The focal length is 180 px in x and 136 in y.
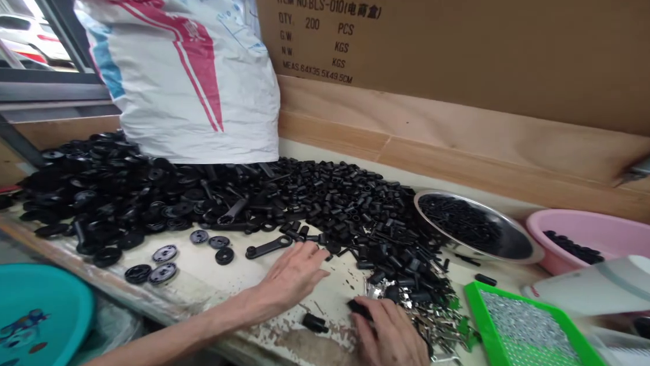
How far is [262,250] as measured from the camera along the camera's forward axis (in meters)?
0.34

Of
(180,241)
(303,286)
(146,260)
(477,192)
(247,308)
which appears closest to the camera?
(247,308)

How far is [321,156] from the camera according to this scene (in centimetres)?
66.1

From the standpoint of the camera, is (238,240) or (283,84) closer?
(238,240)

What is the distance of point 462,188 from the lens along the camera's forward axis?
58.7 cm

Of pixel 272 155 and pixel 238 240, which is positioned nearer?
pixel 238 240

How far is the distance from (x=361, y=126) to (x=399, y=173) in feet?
0.76

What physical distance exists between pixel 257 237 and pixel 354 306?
0.771 ft

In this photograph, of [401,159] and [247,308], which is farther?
[401,159]

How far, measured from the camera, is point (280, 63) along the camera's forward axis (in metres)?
0.51

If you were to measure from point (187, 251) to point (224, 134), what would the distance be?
12.47 inches

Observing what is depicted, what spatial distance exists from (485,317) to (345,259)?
0.793 feet

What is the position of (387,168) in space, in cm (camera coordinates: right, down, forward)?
(20.4, -6.1, 61.8)

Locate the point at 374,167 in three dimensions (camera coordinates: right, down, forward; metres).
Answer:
(0.161, -0.070, 0.622)

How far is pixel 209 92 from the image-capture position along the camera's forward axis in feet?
1.11

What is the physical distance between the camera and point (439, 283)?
0.35 meters

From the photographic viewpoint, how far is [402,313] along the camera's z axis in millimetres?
255

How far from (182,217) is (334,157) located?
0.49 metres

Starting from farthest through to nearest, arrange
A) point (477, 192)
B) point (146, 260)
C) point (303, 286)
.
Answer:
1. point (477, 192)
2. point (146, 260)
3. point (303, 286)

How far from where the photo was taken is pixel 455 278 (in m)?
0.39

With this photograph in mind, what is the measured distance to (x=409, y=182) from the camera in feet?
2.02

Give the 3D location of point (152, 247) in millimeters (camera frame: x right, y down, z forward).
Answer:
(-319, 157, 306)

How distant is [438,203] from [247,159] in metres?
0.56
